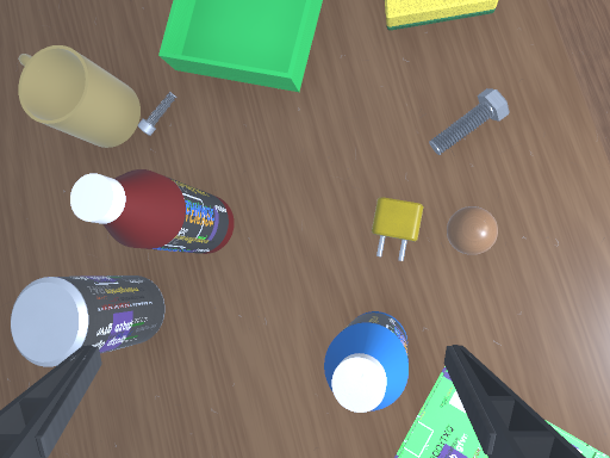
**Question:** side-to-side offset of the bottle at (154, 211) from fingertips
**Answer:** Best guess: 91 millimetres to the left.

**Question:** How far do I need to slide sideways to line up with the bolt at (156, 115)?
**Answer:** From here, 131 millimetres to the left.

**Question:** Is the bottle at (362, 370) on the left or right of the gripper as seen in the photo?
**Answer:** Right for the bottle at (362, 370).

**Question:** how much do i slide the jaws over and up or down so they're lined up on the bolt at (472, 119)
**Answer:** Move 155 millimetres to the right and 12 millimetres up to align with the bolt at (472, 119).

**Question:** Give the fingertip-relative position of the mug, gripper frame.
**Answer:** 221 millimetres to the left, 28 millimetres up and 381 millimetres forward, relative to the hand.

**Question:** In the photo, does point (135, 450) appear to the left of the hand? Reply YES or NO.
**Answer:** YES.

**Question:** What's the approach distance from the fingertips to the bottle at (154, 211)?
**Answer:** 199 millimetres more.

**Question:** Teleop here — fingers closer to point (285, 305) or the can?
**Answer:** The can is the nearer one.

